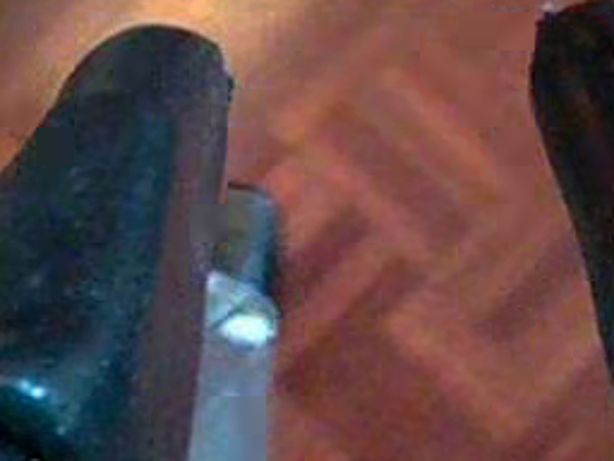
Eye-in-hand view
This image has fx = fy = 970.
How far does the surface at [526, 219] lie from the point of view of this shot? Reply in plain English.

The range from the camera to the surface at [526, 219] is 0.623 meters.

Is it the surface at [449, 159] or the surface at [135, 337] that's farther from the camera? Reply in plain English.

Of the pair the surface at [449, 159] and the surface at [135, 337], the one farther out is the surface at [449, 159].

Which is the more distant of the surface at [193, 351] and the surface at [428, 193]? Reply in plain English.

Of the surface at [193, 351] and the surface at [428, 193], the one farther from the camera is the surface at [428, 193].

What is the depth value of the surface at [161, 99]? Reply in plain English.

The camera's distance to the surface at [161, 99] comes out to 0.077 meters.

